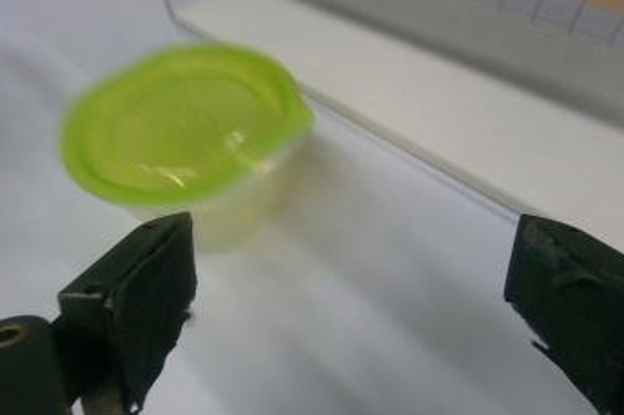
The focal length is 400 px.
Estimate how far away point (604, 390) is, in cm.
6.8
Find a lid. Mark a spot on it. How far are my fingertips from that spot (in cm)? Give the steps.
Where the fingertips would meet: at (342, 240), depth ≈ 11.2 cm
Lid: at (185, 124), depth ≈ 17.5 cm
Forward = object depth − fingertip depth = 17.5 − 11.2 = 6.3 cm
Right of the fingertips ≈ -6.4 cm
Down from the fingertips ≈ -4.8 cm
Distance = √(forward² + right² + down²) = √(6.3² + (-6.4)² + (-4.8)²) = 10.2 cm
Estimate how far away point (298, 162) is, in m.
0.235
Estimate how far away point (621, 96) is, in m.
0.225
